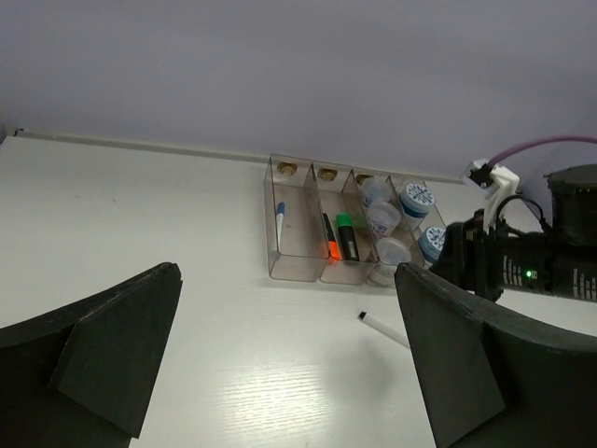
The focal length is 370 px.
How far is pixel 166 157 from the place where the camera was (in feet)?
2.190

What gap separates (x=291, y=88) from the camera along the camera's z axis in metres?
0.674

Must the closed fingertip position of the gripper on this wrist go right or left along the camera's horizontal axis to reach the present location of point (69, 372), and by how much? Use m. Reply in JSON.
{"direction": "left", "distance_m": 0.047}

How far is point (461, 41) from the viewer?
66.2 centimetres

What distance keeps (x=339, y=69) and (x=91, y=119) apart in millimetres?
456

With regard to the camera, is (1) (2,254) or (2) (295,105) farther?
(2) (295,105)

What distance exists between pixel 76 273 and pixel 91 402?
0.447 meters

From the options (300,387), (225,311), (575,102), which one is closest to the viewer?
(300,387)

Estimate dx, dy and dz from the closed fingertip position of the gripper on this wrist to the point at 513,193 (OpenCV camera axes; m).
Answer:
(0.218, -0.052, 0.212)

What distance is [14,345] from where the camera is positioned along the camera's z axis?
0.218ft

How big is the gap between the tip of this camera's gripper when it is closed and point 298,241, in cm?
46.3

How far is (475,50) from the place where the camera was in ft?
2.232

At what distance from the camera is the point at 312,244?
617 millimetres

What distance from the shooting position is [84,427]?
8.7 cm

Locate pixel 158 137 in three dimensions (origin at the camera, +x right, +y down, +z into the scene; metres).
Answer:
(-0.276, -0.177, 0.701)

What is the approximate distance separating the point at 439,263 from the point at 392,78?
445 mm

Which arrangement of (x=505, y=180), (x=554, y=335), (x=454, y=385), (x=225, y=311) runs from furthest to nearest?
(x=225, y=311) → (x=505, y=180) → (x=454, y=385) → (x=554, y=335)

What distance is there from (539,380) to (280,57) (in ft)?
2.163

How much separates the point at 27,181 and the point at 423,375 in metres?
0.633

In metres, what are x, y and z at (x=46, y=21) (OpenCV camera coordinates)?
(-0.375, -0.306, 0.532)

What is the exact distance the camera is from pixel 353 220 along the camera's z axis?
2.212 feet

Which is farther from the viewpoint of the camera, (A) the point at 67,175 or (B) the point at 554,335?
(A) the point at 67,175

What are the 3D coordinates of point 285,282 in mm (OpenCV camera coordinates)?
(-23, 80, 549)

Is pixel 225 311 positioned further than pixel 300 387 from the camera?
Yes

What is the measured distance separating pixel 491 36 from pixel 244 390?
2.373 ft

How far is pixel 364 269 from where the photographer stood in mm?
553

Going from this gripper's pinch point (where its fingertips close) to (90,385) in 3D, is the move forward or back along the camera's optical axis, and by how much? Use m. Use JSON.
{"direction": "back", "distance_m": 0.060}
